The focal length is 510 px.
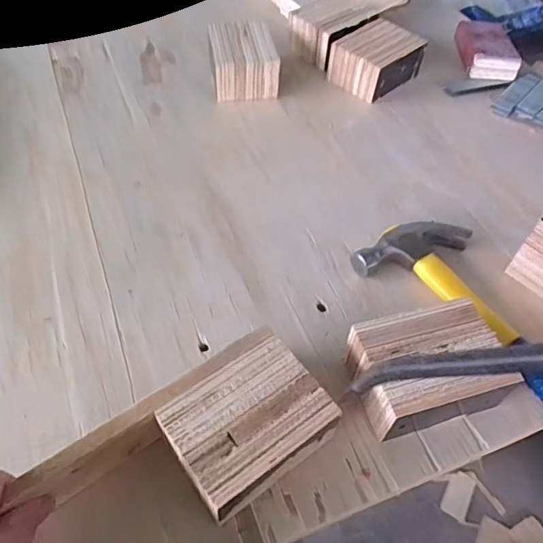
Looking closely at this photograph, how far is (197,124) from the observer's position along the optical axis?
2.390ft

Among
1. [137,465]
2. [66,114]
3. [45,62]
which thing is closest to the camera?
[137,465]

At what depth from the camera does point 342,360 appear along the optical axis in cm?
50.0

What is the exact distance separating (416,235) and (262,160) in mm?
231

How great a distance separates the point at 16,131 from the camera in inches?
27.78

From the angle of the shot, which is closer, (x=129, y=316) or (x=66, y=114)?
(x=129, y=316)

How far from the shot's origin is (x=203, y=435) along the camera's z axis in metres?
0.385

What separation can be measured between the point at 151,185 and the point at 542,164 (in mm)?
529

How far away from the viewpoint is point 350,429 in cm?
45.6

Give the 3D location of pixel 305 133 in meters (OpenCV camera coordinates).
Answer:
(0.049, -0.196, 0.719)

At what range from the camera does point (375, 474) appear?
1.430 feet

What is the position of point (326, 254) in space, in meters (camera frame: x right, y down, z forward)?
(0.064, -0.019, 0.583)

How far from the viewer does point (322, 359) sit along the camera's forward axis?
50.2cm

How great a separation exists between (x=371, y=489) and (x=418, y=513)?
0.698 meters

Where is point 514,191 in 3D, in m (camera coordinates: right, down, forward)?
(0.318, -0.105, 0.667)

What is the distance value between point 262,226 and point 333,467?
0.285 m

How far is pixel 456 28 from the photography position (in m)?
0.877

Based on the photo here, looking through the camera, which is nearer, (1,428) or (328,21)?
(1,428)

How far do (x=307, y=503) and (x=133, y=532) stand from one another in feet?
0.458

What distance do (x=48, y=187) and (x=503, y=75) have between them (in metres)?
0.687

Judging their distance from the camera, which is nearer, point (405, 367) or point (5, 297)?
point (405, 367)

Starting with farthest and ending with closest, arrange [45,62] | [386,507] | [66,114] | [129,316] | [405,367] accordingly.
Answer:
[386,507] > [45,62] > [66,114] > [129,316] > [405,367]

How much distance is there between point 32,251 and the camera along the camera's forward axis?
22.52 inches
